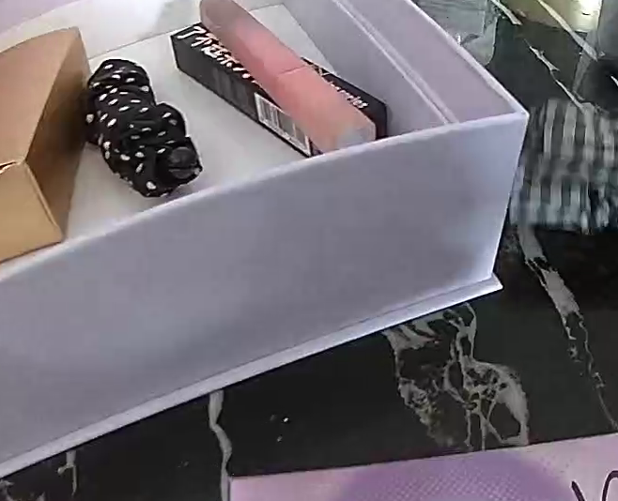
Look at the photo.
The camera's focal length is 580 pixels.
What is the distance between the camera and the gold carton at [9, 151] (inches)? Tell me briefly. Answer: Close to 6.4 inches.
What is the distance between the camera and the surface at [418, 112] (inches)? Tell me briefly. Answer: Close to 6.6 inches.
What is the distance between the camera and the black carton at [247, 98] (inches)? Tell me briefly. Answer: Close to 8.3 inches.
What is the distance between the camera and the open white gift box at [197, 292] (inches)? Tell me briefly. Answer: Close to 4.7 inches.
